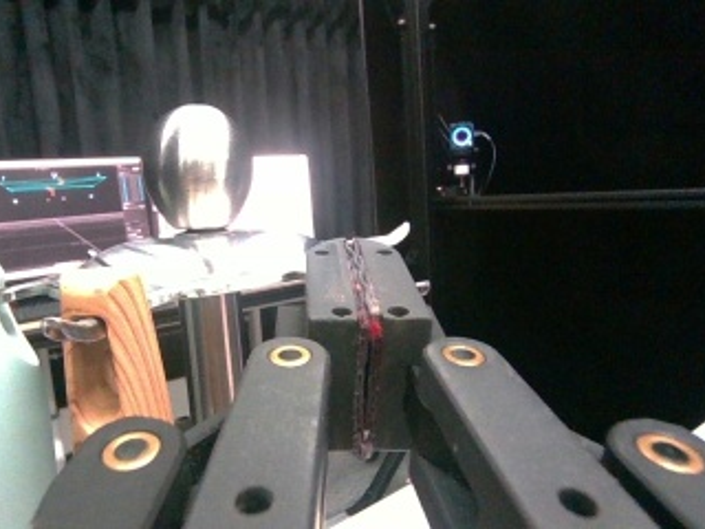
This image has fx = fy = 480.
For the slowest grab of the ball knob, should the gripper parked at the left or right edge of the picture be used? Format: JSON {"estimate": "right"}
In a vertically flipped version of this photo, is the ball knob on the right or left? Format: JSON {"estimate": "left"}
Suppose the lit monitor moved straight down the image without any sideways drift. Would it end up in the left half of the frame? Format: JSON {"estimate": "yes"}
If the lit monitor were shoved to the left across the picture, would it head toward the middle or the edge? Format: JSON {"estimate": "the edge"}
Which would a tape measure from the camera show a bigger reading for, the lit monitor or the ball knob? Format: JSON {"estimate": "the lit monitor"}
